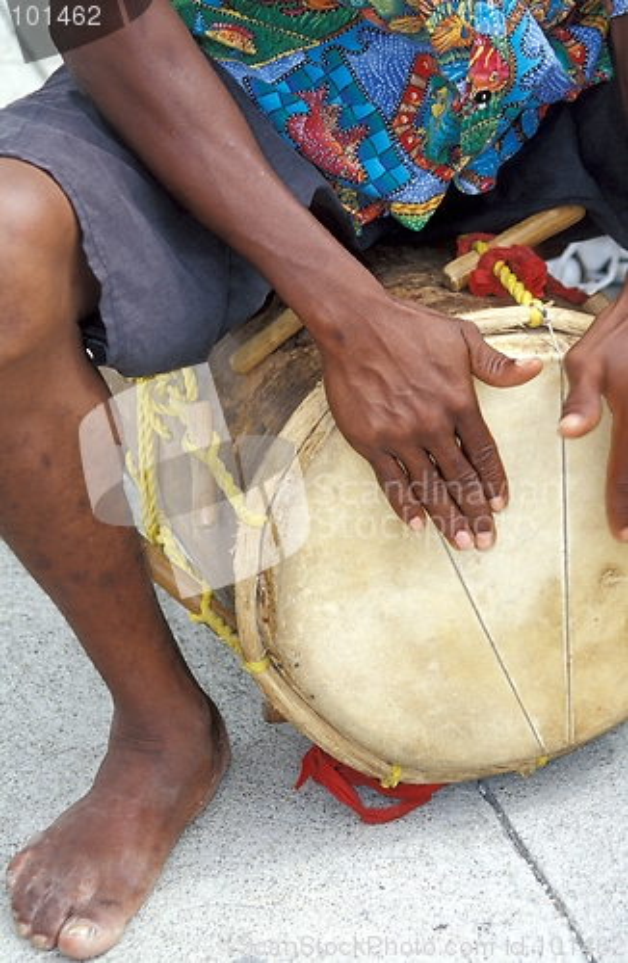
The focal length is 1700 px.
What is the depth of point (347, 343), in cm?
120.1
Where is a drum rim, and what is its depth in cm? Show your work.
Pixel: (251, 588)
Endpoints: (305, 734), (459, 314)
Apparent size = sqrt((459 - 305)^2 + (734 - 314)^2) = 447 px
Physical size: about 34.0 cm
Depth = focal length * physical size / apparent size = 1700 * 34.0 / 447 = 129.3 cm
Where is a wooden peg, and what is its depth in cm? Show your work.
Pixel: (515, 237)
Endpoints: (445, 278), (580, 207)
Apparent size = sqrt((580 - 445)^2 + (278 - 207)^2) = 153 px
Physical size: about 12.5 cm
Depth = focal length * physical size / apparent size = 1700 * 12.5 / 153 = 138.9 cm
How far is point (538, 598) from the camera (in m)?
1.321
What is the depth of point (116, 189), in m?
1.218
